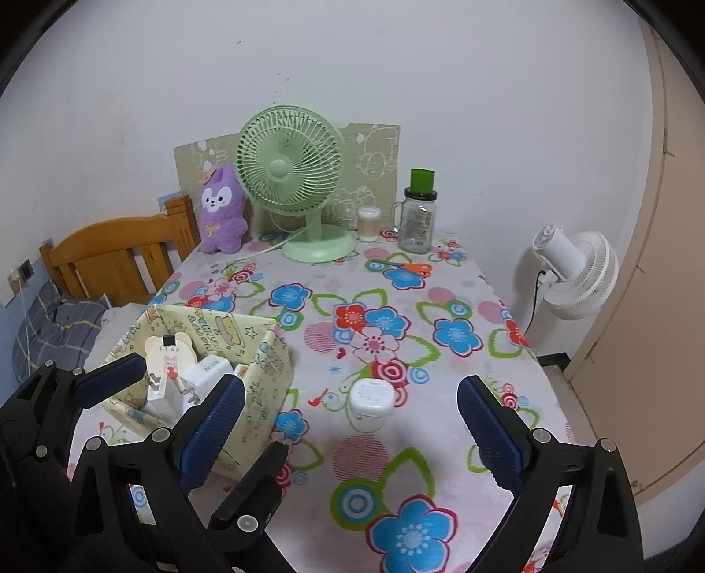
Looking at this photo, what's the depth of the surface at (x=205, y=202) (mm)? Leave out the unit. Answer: 564
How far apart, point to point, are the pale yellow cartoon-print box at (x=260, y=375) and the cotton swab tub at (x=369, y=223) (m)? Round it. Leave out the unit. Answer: 0.48
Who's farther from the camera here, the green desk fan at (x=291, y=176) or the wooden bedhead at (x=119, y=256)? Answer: wooden bedhead
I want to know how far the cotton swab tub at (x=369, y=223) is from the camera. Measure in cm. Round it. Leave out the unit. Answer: 62
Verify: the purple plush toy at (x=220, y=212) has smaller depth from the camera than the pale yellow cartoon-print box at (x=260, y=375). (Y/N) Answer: N
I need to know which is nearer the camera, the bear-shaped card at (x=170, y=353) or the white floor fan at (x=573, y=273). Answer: bear-shaped card
